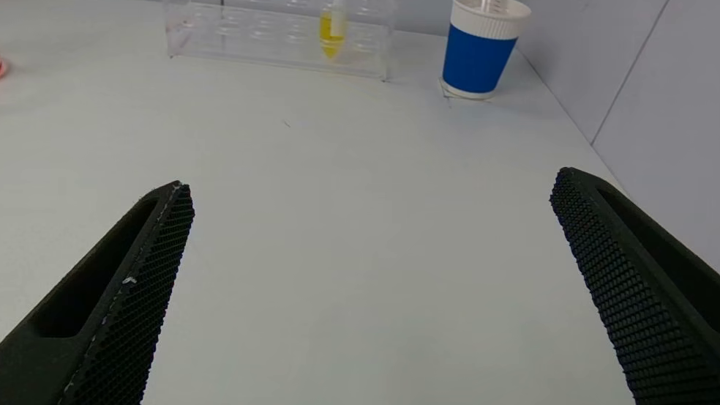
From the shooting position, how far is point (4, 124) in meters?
0.359

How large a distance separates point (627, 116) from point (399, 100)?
0.672 feet

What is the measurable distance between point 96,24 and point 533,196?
20.20 inches

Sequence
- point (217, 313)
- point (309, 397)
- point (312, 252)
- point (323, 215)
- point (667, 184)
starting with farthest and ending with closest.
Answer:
point (667, 184) > point (323, 215) > point (312, 252) > point (217, 313) > point (309, 397)

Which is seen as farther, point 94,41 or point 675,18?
point 94,41

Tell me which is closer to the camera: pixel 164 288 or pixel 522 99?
pixel 164 288

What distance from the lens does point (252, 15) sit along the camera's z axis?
2.022ft

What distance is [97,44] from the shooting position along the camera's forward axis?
49.9 cm

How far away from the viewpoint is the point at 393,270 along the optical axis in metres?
0.300

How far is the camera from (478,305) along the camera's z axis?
0.287 metres

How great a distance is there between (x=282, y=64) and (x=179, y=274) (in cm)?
31.6

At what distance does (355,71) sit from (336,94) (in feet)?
0.189

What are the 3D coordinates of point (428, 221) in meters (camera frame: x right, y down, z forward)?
(0.048, 0.014, 0.344)

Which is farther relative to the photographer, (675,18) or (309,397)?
(675,18)

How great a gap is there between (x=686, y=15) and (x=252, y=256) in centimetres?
36.3

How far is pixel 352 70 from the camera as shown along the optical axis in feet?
1.724

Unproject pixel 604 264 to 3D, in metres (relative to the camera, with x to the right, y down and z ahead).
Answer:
(0.051, 0.013, 0.102)

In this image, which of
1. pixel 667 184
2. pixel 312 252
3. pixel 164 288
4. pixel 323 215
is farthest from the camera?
pixel 667 184

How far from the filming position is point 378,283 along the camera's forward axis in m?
0.289

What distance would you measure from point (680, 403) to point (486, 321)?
20.4 cm

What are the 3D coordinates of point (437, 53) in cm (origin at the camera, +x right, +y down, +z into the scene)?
(9.8, -18.9, 61.5)

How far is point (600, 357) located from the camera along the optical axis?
0.270 meters

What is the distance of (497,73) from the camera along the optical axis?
50.6cm
